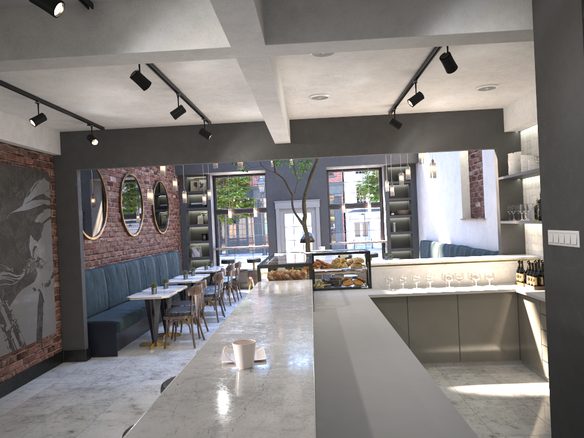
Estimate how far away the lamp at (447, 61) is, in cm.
365.6
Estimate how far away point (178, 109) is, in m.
4.792
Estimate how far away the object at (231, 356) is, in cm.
200.0
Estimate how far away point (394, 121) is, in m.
5.902
